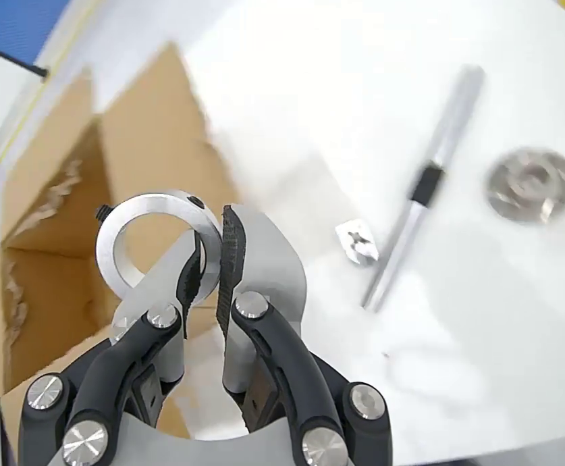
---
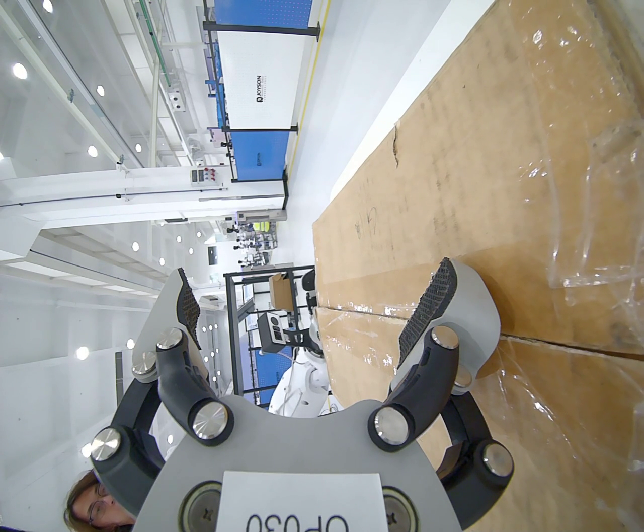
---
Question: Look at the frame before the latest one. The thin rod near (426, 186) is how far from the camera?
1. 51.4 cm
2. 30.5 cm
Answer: 2

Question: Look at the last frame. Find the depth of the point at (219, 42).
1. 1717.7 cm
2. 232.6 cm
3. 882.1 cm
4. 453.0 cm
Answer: 2

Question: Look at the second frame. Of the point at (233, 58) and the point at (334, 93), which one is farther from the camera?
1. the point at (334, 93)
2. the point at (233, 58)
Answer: 2

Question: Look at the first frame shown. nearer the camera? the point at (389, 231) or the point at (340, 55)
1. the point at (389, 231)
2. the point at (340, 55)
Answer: 1

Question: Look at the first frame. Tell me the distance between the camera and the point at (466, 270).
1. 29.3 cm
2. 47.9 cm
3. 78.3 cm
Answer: 1

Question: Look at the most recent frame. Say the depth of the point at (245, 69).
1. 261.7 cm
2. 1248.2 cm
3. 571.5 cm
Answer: 1

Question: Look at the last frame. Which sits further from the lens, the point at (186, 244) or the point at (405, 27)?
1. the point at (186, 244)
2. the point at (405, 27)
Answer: 1

